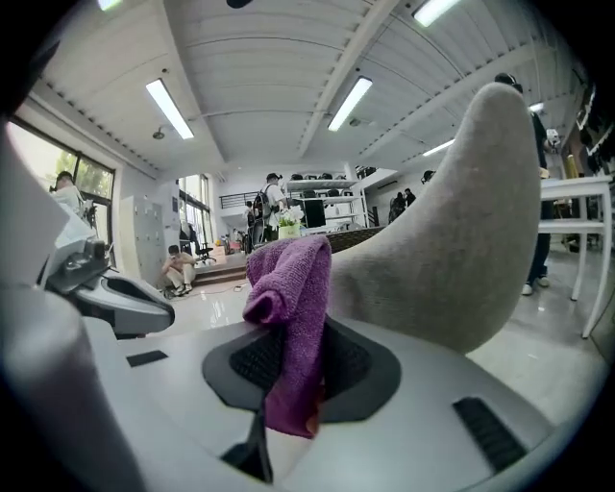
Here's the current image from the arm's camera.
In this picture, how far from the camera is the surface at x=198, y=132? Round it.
1.95 m

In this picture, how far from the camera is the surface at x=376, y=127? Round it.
2.64 m

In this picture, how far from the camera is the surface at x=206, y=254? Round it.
4.49 m

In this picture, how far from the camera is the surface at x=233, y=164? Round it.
3.18 m

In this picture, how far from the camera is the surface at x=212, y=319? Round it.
1.27 m

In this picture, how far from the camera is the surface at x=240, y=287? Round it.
2.22 m

